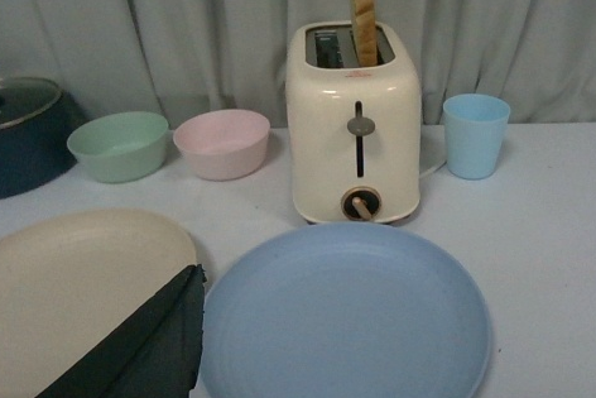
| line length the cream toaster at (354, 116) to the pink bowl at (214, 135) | 29.3 cm |
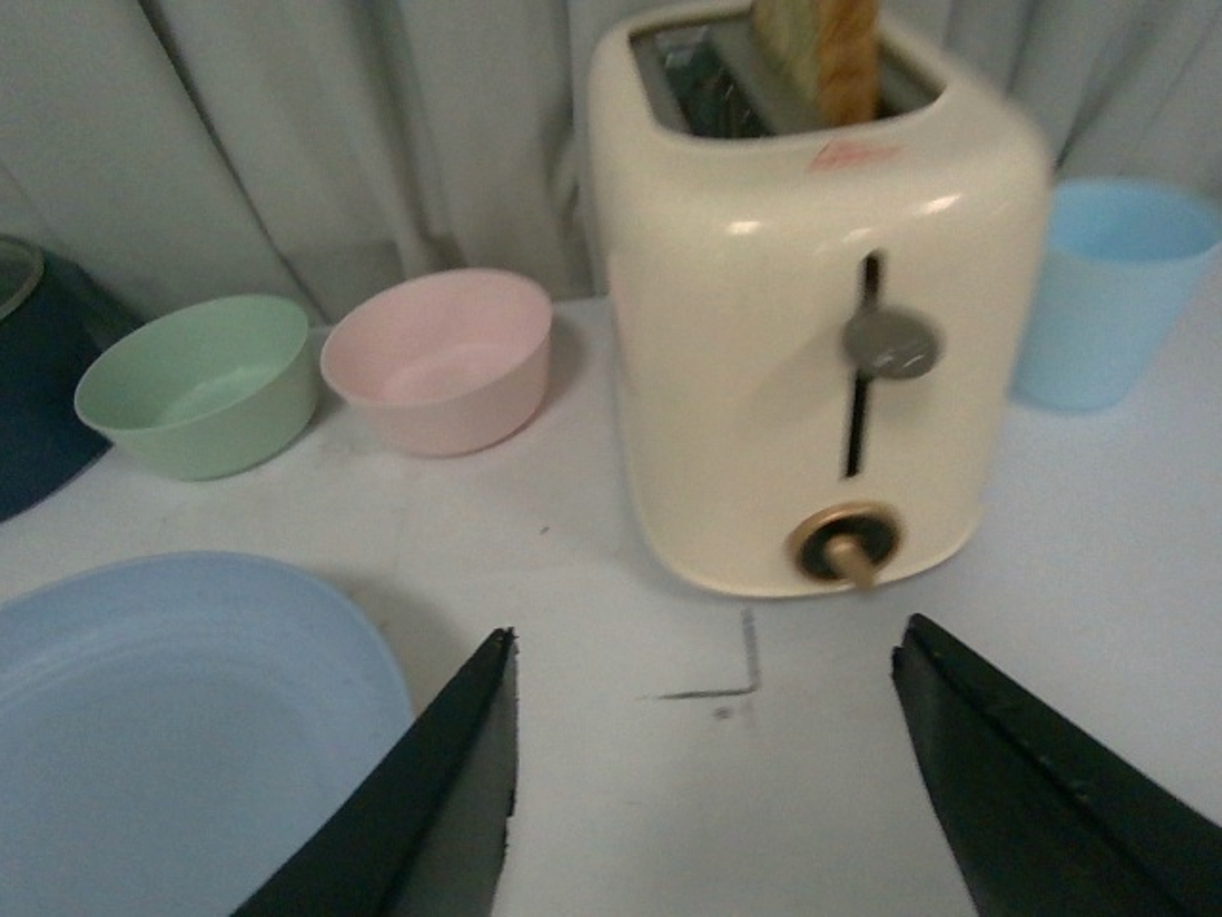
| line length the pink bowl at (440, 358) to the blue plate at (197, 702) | 22.5 cm |
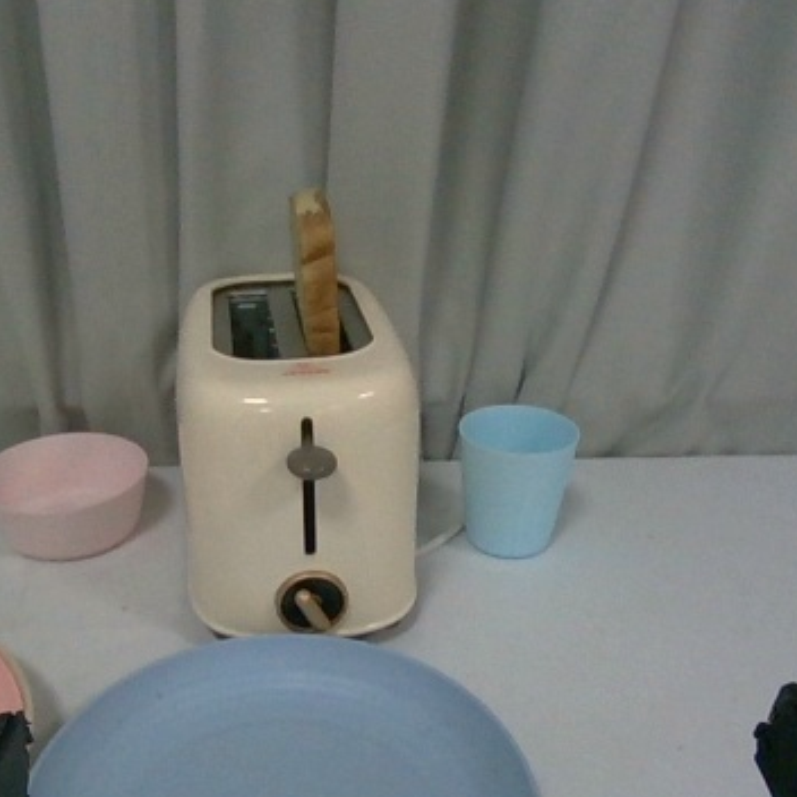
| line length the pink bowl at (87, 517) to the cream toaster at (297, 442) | 20.6 cm |
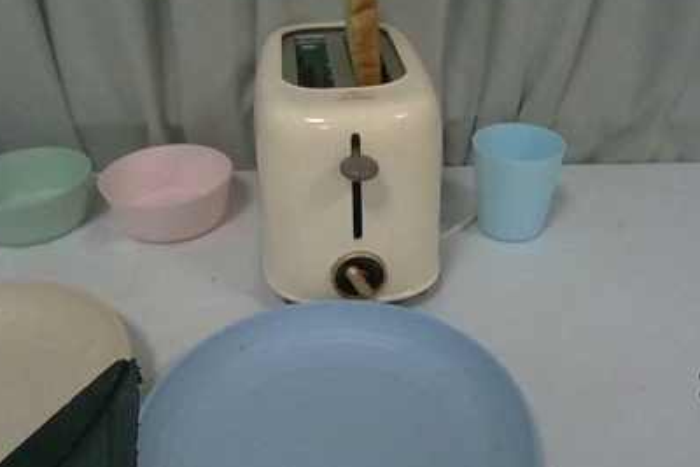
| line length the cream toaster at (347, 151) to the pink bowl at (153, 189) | 29.3 cm |
